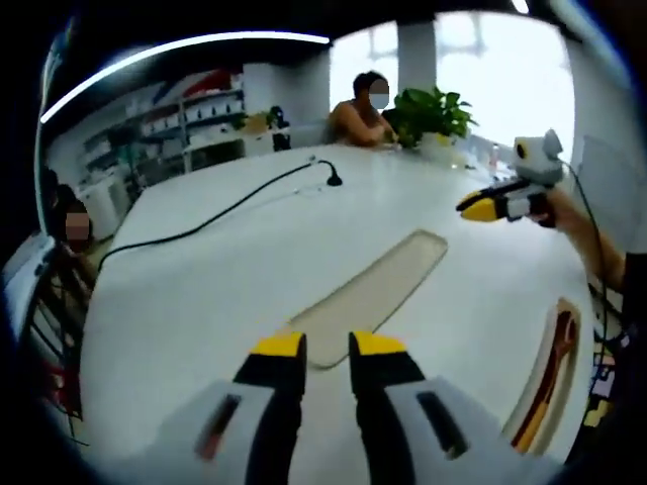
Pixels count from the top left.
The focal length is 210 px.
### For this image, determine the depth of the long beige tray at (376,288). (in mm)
Approximately 206 mm.

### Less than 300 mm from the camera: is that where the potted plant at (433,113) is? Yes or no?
No.

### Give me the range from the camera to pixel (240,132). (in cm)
Approximately 236.9 cm.

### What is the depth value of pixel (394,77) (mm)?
Approximately 2243 mm.

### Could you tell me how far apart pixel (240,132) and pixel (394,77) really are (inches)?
Approximately 90.3 in.

